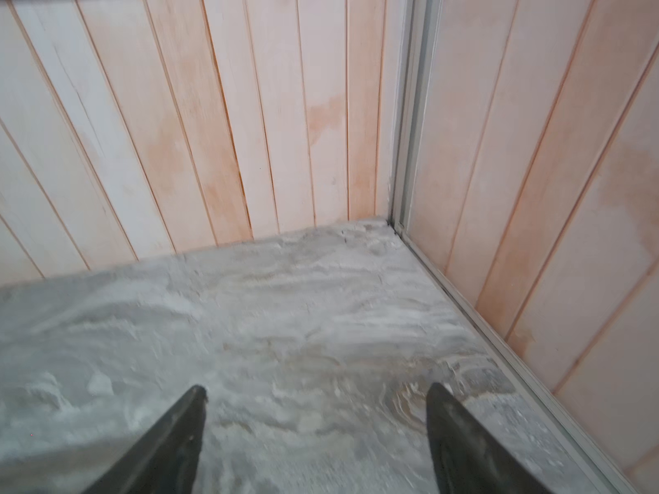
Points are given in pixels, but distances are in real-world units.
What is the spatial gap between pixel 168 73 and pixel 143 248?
265 millimetres

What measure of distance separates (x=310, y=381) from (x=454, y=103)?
0.367 meters

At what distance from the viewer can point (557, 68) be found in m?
0.253

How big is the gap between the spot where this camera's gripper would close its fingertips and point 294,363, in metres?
0.212

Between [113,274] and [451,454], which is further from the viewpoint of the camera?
[113,274]

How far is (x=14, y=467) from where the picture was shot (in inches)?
8.92

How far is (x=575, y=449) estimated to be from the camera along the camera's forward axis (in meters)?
0.255

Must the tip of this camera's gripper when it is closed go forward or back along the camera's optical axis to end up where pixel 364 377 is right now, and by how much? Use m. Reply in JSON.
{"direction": "forward", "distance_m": 0.188}

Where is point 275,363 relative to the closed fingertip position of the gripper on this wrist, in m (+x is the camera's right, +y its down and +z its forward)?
(-0.053, 0.067, 0.199)

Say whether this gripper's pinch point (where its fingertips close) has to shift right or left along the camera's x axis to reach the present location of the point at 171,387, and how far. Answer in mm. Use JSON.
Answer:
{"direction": "left", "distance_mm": 155}

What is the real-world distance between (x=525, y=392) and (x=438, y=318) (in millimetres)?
99

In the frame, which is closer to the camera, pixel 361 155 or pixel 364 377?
pixel 364 377

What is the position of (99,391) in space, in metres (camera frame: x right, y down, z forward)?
(-0.237, 0.139, 0.275)

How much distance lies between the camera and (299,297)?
0.364 m

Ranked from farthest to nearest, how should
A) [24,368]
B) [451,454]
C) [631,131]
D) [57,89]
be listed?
1. [57,89]
2. [24,368]
3. [631,131]
4. [451,454]

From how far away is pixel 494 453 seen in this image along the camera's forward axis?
2.61 inches

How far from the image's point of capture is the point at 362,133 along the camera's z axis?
0.469 meters

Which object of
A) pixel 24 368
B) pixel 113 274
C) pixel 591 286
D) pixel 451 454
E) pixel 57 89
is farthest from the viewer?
pixel 113 274

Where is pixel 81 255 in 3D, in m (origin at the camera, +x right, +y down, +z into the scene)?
(-0.411, 0.013, 0.438)

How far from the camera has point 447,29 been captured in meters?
0.356

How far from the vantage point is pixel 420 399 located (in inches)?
10.49

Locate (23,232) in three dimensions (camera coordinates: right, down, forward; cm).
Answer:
(-46.7, -2.1, 39.8)

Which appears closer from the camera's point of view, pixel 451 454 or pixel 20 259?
pixel 451 454

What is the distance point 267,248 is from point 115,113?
271 mm

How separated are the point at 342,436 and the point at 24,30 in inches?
21.04

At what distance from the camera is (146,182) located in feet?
1.357

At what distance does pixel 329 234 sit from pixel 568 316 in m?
0.315
